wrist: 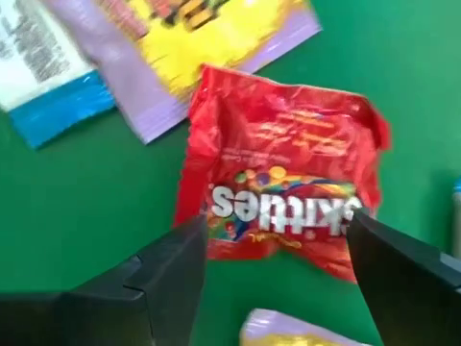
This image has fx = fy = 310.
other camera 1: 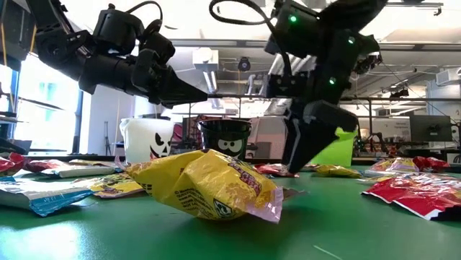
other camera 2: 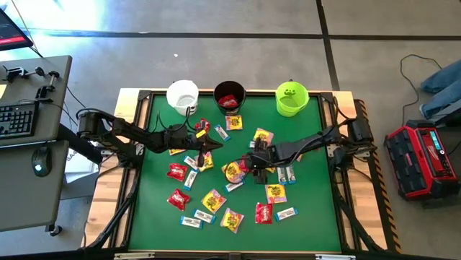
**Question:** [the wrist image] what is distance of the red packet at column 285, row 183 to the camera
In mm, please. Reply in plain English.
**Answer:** The depth is 108 mm.

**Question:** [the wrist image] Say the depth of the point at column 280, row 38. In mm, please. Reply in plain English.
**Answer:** I'd say 122 mm.

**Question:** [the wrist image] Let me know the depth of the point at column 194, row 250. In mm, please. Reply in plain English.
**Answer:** It's about 87 mm away.

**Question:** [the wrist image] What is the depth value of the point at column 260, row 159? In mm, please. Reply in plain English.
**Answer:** Roughly 109 mm.

